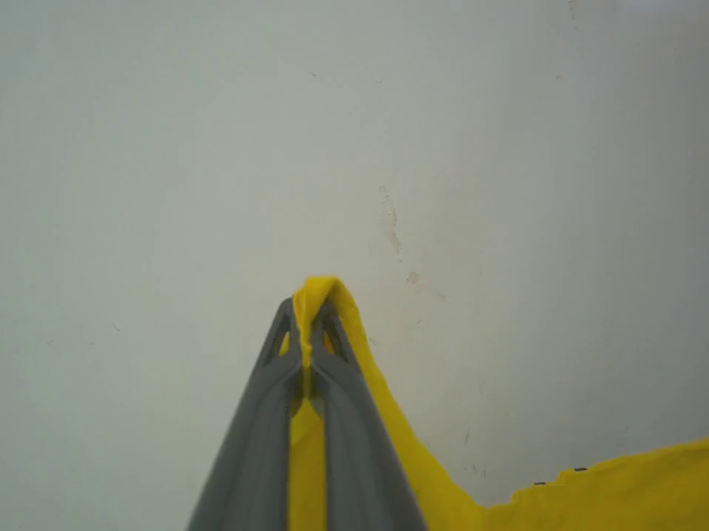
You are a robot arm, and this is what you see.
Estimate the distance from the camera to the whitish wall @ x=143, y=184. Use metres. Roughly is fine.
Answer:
0.41
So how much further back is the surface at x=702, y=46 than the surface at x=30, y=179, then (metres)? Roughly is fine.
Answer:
0.21
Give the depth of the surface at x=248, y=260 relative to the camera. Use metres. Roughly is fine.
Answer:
0.45
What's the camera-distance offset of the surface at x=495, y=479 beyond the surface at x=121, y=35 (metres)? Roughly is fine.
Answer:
0.17
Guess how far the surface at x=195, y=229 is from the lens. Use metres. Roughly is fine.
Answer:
0.43
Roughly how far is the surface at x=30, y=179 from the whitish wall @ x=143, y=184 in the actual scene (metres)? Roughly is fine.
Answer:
0.11
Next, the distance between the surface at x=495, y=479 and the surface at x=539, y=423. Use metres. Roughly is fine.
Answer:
0.10
